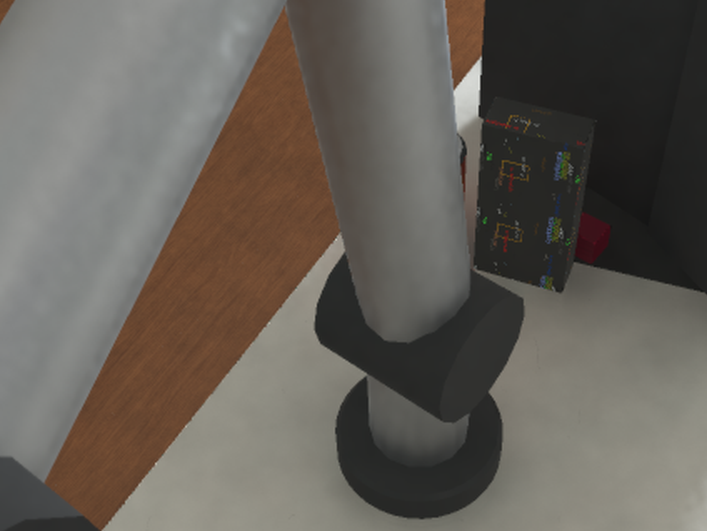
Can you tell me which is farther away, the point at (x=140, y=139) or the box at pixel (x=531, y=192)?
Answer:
box at pixel (x=531, y=192)
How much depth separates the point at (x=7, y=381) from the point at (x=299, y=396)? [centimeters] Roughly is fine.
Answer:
68
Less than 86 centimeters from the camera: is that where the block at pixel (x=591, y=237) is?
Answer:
No
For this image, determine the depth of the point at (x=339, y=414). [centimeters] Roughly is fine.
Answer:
95
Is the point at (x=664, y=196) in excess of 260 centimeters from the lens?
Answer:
No
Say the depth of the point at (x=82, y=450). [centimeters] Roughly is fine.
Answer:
185
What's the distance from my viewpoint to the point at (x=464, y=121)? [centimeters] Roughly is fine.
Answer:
124
